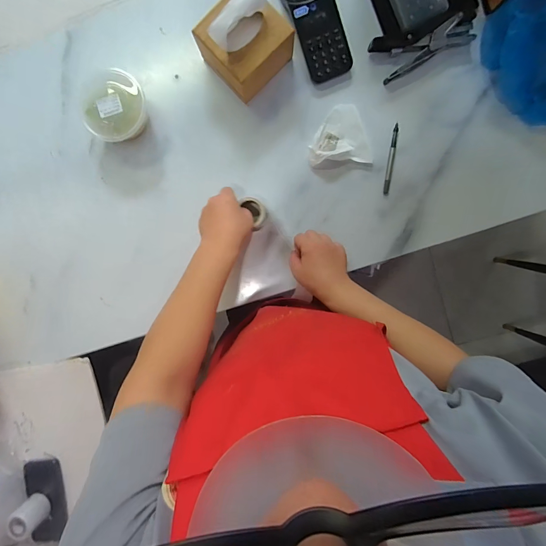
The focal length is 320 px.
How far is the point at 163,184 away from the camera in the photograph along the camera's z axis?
0.60m

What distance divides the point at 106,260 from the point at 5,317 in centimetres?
25.4

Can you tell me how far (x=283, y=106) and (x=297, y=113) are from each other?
0.03m

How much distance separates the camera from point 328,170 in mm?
574

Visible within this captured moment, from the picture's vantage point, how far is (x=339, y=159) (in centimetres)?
56.7

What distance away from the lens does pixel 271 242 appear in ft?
1.98

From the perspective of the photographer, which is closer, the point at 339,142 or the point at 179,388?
the point at 179,388

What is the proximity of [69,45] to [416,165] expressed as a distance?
2.222 ft

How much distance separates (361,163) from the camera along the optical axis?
22.61 inches

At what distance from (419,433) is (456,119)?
533 mm

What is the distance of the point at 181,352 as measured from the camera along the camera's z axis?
0.39 meters

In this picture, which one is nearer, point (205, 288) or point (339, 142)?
point (205, 288)

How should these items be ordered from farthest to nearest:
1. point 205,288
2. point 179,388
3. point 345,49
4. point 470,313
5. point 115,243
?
1. point 470,313
2. point 115,243
3. point 345,49
4. point 205,288
5. point 179,388

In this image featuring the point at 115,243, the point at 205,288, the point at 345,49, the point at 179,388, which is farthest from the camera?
the point at 115,243

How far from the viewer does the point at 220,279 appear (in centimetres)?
44.9

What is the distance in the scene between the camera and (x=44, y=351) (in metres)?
0.64

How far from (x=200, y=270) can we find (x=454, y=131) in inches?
19.64

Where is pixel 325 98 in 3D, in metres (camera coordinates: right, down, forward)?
(0.093, -0.311, 0.561)

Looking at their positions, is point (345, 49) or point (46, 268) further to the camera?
point (46, 268)

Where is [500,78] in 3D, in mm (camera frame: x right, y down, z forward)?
(380, -328, 541)

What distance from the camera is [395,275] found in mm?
1471

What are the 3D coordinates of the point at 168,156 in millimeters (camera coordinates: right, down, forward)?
(-198, -220, 583)

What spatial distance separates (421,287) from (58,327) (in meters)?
1.34
